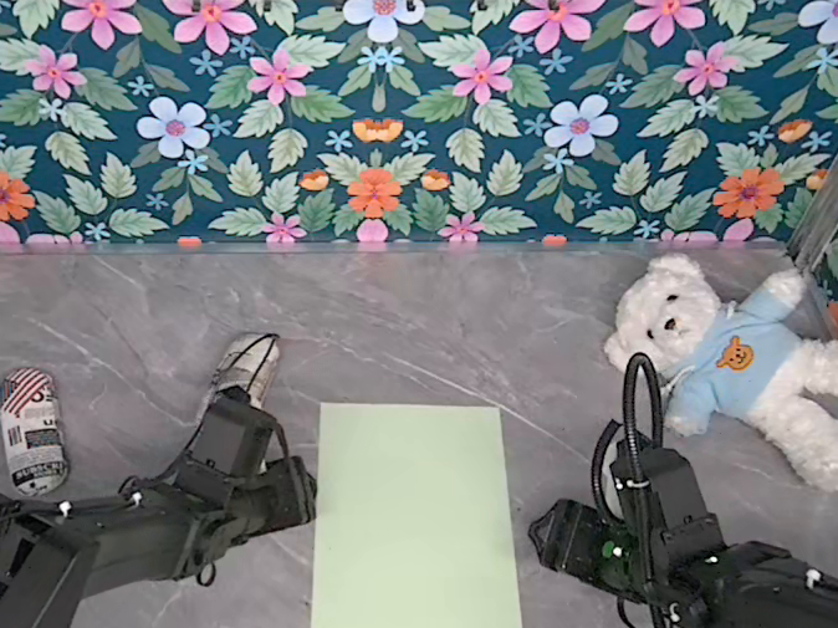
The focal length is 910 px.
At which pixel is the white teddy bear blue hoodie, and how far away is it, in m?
(711, 353), 1.029 m
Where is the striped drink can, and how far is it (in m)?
(37, 454), 0.990 m
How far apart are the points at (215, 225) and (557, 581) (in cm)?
63.7
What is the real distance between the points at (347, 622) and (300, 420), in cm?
24.0
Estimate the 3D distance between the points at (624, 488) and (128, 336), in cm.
64.8
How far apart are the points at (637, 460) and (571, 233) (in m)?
0.535
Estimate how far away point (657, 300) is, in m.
1.054
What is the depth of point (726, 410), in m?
1.027
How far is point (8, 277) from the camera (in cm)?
121.3
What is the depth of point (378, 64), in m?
1.053
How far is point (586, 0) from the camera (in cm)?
99.5
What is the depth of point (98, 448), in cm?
103.3
